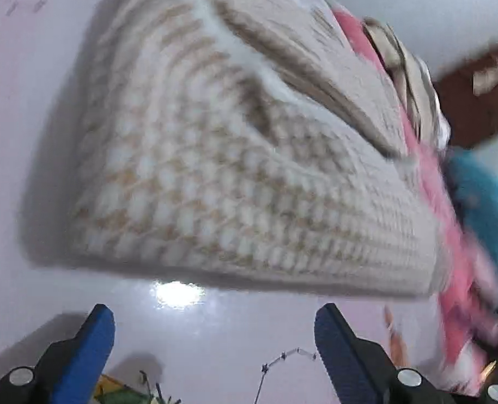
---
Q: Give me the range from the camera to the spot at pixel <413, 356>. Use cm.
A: 31.9 cm
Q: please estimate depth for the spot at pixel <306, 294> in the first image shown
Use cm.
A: 21.8 cm
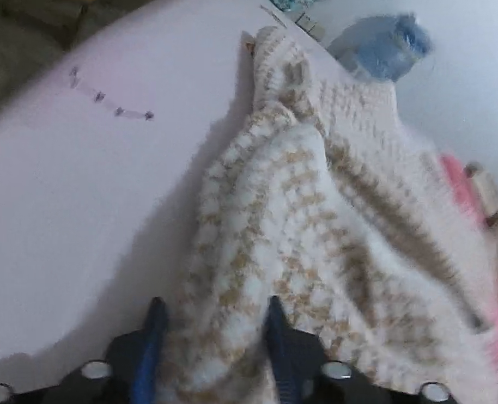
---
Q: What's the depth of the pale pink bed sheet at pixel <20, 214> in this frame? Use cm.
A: 10.8 cm
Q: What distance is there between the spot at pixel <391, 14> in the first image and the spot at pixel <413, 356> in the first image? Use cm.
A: 241.6 cm
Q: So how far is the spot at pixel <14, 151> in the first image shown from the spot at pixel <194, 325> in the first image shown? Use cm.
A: 11.1 cm
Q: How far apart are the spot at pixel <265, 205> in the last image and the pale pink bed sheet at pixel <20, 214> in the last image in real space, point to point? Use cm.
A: 10.1 cm
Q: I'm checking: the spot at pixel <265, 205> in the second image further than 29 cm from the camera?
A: nope
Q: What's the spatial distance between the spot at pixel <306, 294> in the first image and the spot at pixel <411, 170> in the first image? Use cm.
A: 32.3 cm
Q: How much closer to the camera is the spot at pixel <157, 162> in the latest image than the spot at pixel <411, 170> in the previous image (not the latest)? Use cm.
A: 28.3 cm
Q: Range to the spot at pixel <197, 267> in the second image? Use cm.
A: 13.4 cm
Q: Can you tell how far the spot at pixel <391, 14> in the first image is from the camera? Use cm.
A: 198.9 cm
